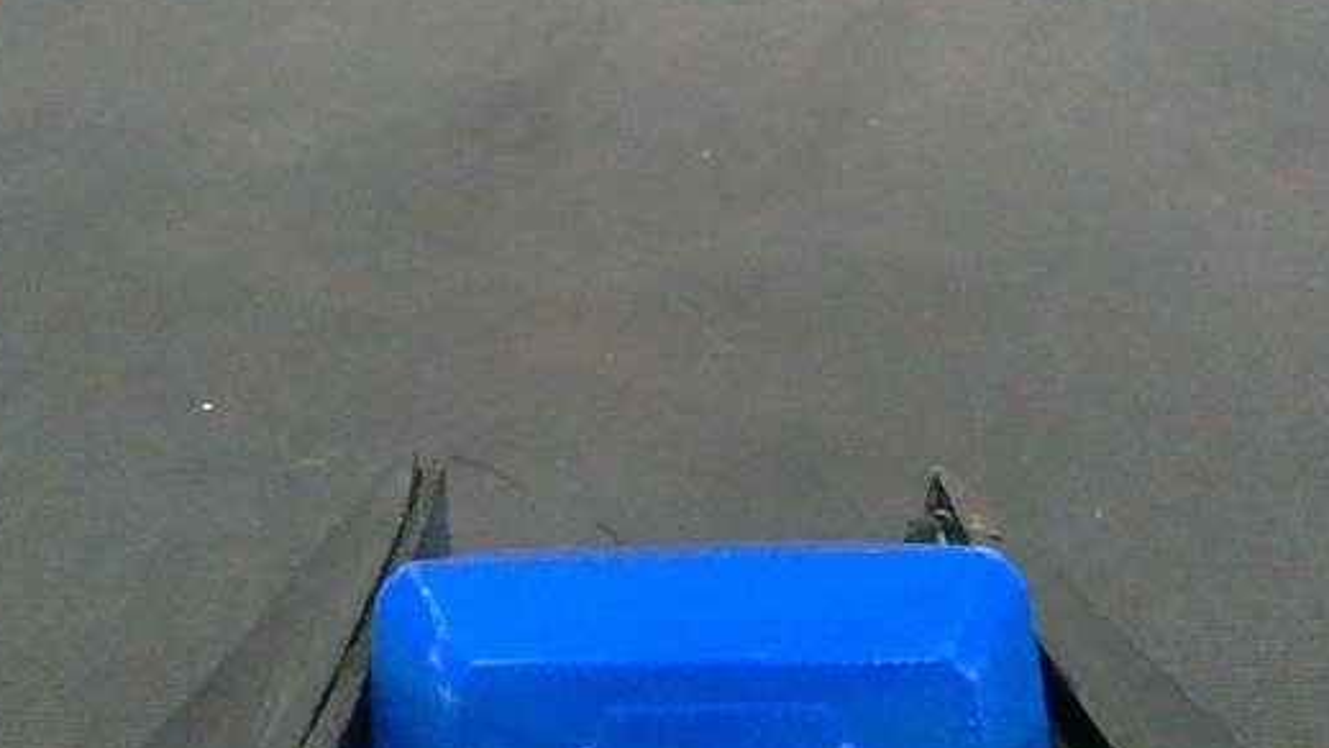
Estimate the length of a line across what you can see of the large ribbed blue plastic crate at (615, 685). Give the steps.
Physical size ~ 4.5 cm
Opposite edges: (372, 685), (1040, 685)
Size in pixels = 1040 - 372 = 668 px
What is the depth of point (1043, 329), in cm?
45.8
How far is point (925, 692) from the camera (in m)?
0.066
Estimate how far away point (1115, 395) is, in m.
0.423
